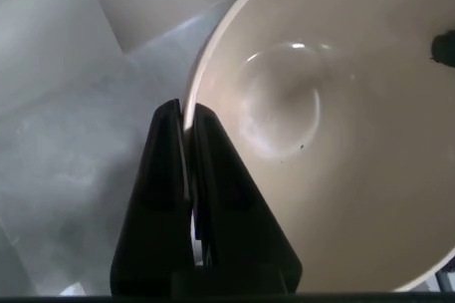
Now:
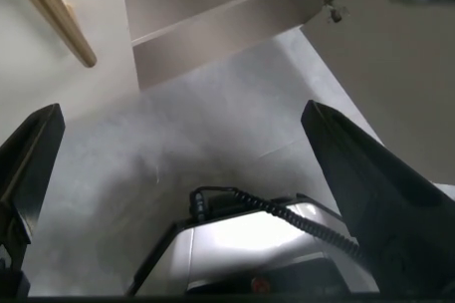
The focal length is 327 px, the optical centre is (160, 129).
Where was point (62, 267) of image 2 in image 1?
[65, 239]
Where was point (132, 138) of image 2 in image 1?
[124, 103]
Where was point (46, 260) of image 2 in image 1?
[49, 233]
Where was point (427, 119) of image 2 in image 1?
hidden
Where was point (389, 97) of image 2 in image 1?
hidden
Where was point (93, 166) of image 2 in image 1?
[86, 136]
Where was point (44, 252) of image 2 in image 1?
[46, 226]
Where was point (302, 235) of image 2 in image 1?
hidden
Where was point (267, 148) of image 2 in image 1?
hidden
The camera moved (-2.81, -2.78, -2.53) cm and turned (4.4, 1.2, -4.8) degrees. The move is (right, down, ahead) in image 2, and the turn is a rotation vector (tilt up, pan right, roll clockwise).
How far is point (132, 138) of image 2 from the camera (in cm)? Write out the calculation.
In image 1: (124, 103)
Lens distortion: small
With the camera's turn undone = (124, 103) rotated by (-4.4, -1.2, 4.8) degrees = (118, 125)
Parallax in x = 118 − 132 = -14 px
Pixels from centre = 118 − 160 = -42 px
Depth = (focal length × move right − pixels from centre × move ahead) ÷ parallax = (327 × (-2.81) − (-42) × (-2.53)) ÷ (-14) = (-918.87 − 106.26) ÷ (-14) = -1025.13 ÷ (-14) = 73.2 cm
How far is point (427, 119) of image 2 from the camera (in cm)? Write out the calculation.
In image 1: hidden, so can't triangulate
Depth ≈ 54.3 cm
